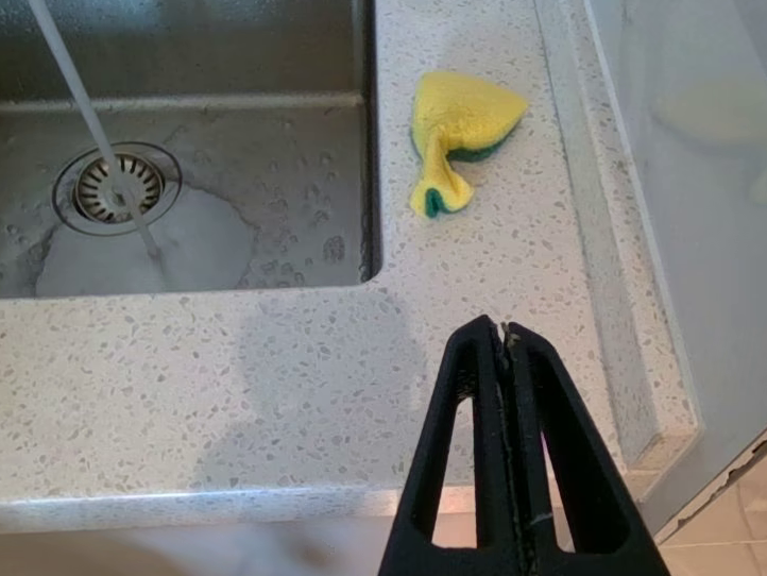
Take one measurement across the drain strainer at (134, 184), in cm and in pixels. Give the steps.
True size ≈ 11.7 cm
Opposite edges: (54, 206), (180, 173)
Apparent size = √((180 − 54)² + (206 − 173)²) = 130 px
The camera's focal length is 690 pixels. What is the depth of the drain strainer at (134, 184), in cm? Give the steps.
Distance = focal length × true size ÷ apparent size = 690 × 11.7 ÷ 130 = 62.1 cm
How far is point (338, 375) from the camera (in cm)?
31.3
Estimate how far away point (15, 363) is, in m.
0.314
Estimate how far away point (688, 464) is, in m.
0.276
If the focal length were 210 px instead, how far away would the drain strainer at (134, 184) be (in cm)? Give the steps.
Distance = focal length × true size ÷ apparent size = 210 × 11.7 ÷ 130 = 18.9 cm
